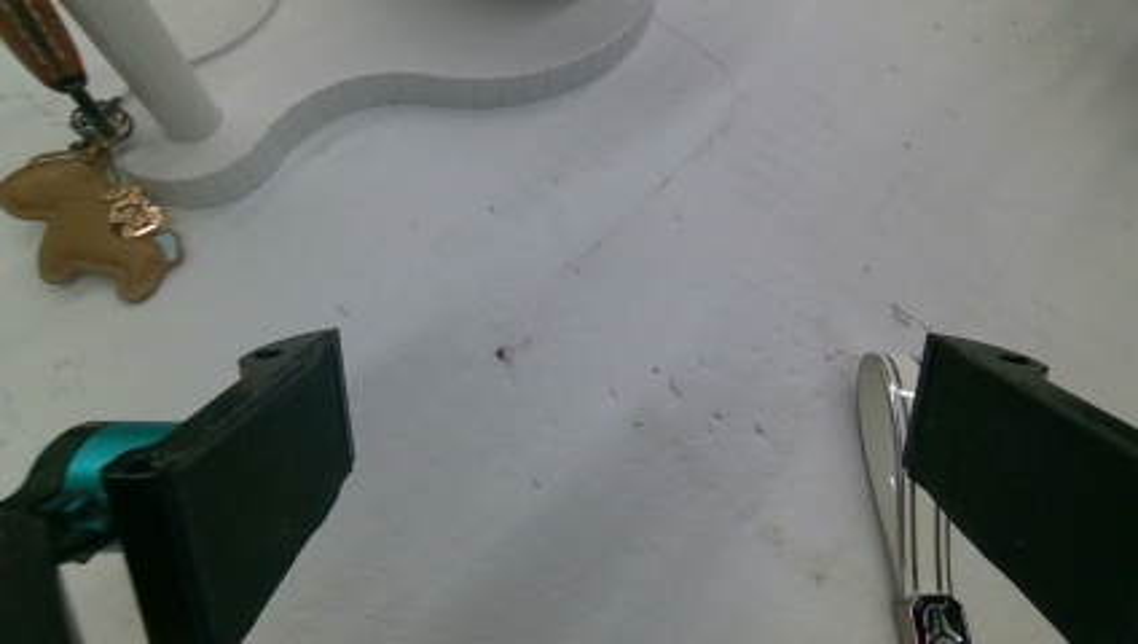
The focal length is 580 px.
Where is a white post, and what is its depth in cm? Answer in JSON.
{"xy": [124, 28], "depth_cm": 16.8}
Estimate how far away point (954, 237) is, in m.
0.229
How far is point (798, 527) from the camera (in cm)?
17.8
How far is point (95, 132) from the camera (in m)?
0.190
